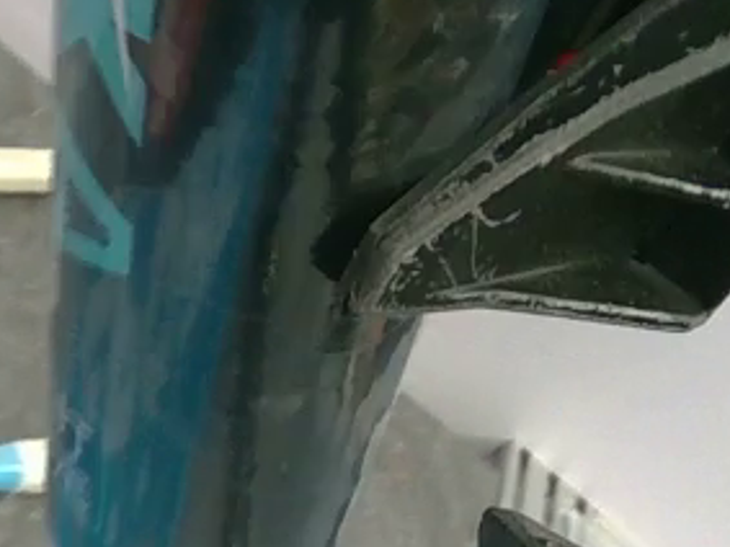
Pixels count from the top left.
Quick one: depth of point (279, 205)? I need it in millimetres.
It's 147 mm away.
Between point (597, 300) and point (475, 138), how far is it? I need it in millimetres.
The distance is about 45 mm.
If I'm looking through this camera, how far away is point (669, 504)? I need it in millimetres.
Depth: 868 mm.
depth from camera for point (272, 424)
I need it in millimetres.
I'd estimate 175 mm.
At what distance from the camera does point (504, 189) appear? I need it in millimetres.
It's 156 mm away.
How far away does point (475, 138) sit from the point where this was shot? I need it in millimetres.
It's 152 mm away.
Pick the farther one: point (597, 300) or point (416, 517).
Point (416, 517), it's more distant.
